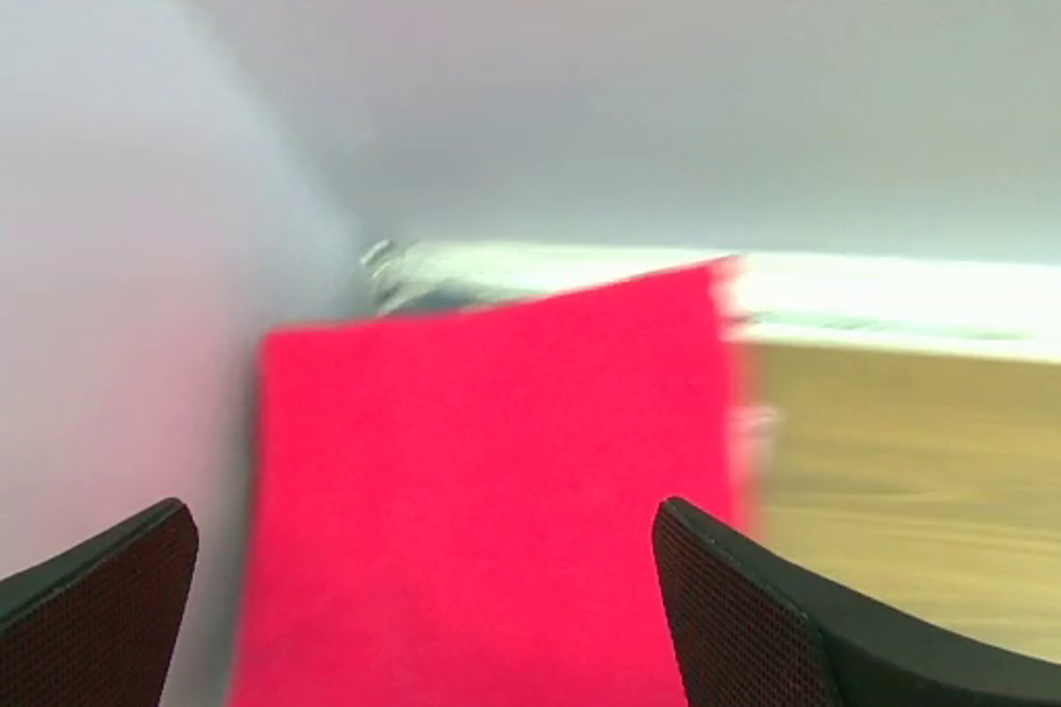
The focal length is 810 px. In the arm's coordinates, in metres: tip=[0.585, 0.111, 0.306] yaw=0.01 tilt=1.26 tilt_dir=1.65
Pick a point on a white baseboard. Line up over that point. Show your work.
White baseboard: pixel (900, 303)
Spot straight below the gripper: (538, 617)
Gap right in the picture ≈ 0.184 m
Gap up in the picture ≈ 0.164 m
Picture right, in the arm's axes = (cos(yaw), sin(yaw)) = (cos(0.01), sin(0.01)) = (1.000, 0.010)
Picture up, in the arm's axes = (-sin(yaw), cos(yaw)) = (-0.010, 1.000)
Move = gap right × picture right + gap up × picture up = 0.184 × (1.000, 0.010) + 0.164 × (-0.010, 1.000) = (0.182, 0.166) m
Target = tip + move = (0.585, 0.111) + (0.182, 0.166) = (0.767, 0.277) m
Length of the move = √(0.182² + 0.166²) = 0.246 m
Lined up before the move (within 0.02 m)? 0.246 ≥ 0.02, so no
